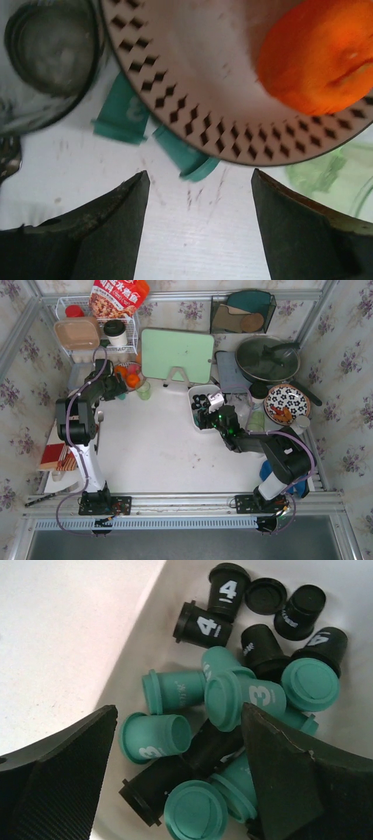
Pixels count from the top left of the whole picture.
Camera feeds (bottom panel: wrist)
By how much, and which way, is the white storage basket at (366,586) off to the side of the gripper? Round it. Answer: Right 14 centimetres.
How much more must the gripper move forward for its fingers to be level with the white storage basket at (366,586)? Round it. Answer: 10 centimetres.
